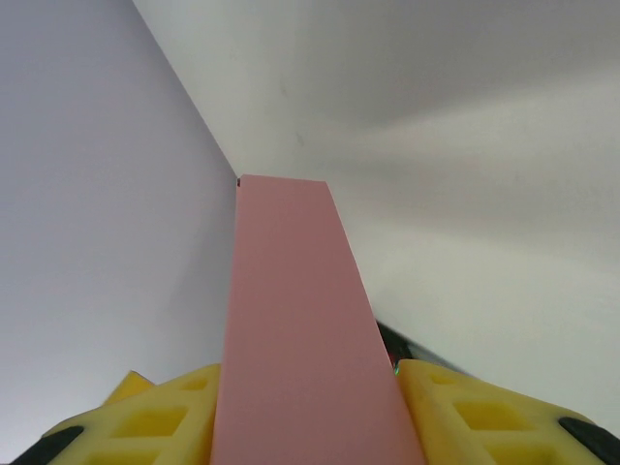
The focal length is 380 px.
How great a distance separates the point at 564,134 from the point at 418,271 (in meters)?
0.208

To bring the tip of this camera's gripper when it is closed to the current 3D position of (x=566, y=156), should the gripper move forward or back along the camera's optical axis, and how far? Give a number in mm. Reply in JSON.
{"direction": "forward", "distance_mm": 69}

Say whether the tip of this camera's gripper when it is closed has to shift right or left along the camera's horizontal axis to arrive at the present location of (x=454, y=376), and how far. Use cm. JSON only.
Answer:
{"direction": "right", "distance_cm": 3.0}

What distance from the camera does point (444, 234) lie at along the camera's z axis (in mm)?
279

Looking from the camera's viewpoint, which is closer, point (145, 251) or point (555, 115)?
point (555, 115)

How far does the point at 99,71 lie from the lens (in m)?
0.584

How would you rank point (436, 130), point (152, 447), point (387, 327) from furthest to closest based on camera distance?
point (387, 327) → point (436, 130) → point (152, 447)

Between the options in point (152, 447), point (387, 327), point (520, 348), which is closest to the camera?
point (152, 447)

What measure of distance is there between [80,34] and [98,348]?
490mm

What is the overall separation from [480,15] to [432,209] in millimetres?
138

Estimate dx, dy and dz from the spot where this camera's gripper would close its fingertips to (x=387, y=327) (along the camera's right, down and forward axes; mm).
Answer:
(104, 98, 436)

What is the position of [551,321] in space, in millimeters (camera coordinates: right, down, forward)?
(149, 55, 234)

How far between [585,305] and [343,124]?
20.6 cm

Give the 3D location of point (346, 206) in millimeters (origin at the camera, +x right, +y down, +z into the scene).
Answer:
(36, -27, 404)

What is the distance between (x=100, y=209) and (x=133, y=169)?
0.082 m

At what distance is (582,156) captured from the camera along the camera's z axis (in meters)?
0.156

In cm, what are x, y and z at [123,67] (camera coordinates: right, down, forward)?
(-30.2, -26.4, 60.0)

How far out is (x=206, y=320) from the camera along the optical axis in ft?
2.236

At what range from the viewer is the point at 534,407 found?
0.067m

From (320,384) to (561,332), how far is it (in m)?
0.221

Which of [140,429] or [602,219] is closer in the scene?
[140,429]

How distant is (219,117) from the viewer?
628 millimetres

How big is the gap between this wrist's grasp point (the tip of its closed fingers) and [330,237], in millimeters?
49

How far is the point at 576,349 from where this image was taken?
0.752 feet

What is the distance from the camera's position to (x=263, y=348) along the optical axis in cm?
8.2

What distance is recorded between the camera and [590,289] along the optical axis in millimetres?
193

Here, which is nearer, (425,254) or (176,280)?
(425,254)
